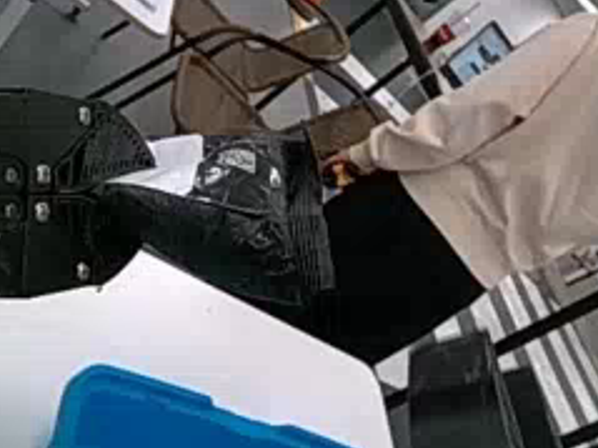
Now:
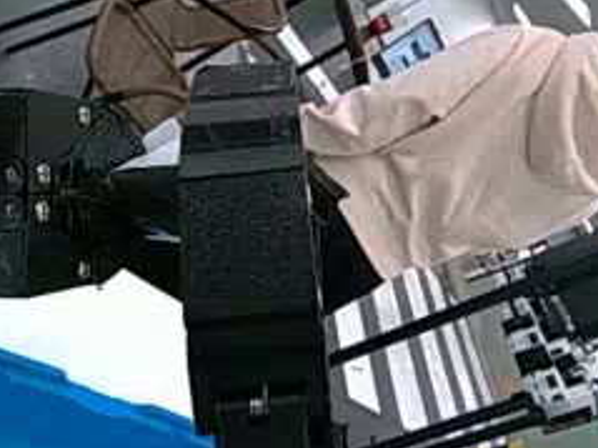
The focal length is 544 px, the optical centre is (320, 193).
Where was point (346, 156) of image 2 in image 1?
[432, 169]
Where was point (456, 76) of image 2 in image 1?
[535, 73]
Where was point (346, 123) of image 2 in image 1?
[428, 137]
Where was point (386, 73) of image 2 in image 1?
[457, 82]
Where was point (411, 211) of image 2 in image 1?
[506, 215]
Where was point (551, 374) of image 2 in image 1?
out of view
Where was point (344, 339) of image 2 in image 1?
hidden
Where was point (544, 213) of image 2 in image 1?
out of view
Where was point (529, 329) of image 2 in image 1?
out of view
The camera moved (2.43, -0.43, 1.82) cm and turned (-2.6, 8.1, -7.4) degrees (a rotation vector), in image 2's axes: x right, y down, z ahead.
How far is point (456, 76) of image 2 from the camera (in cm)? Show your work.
Same point in image 1: (535, 73)
Lens distortion: small
Without the rotation = (535, 73) rotated by (2.6, -8.1, 7.4) degrees = (467, 76)
Parallax in x = 467 - 456 = 11 px
Pixels from centre = 467 - 320 = 147 px
Depth = (focal length × move right - pixels from centre × move ahead) / parallax = (544 × 2.43 - 147 × 1.82) / 11 = (1321.92 - 267.54) / 11 = 1054.38 / 11 = 95.9 cm
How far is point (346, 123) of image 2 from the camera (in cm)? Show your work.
Same point in image 1: (428, 137)
Lens distortion: small
Without the rotation = (428, 137) rotated by (2.6, -8.1, 7.4) degrees = (358, 123)
Parallax in x = 358 - 346 = 12 px
Pixels from centre = 358 - 320 = 38 px
Depth = (focal length × move right - pixels from centre × move ahead) / parallax = (544 × 2.43 - 38 × 1.82) / 12 = (1321.92 - 69.16) / 12 = 1252.76 / 12 = 104.4 cm
